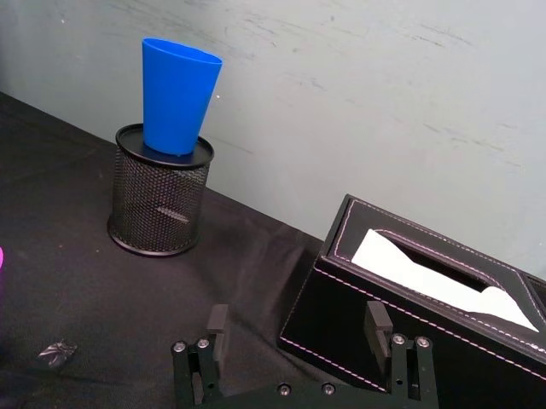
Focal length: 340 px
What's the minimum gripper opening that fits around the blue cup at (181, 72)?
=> About 51 mm.
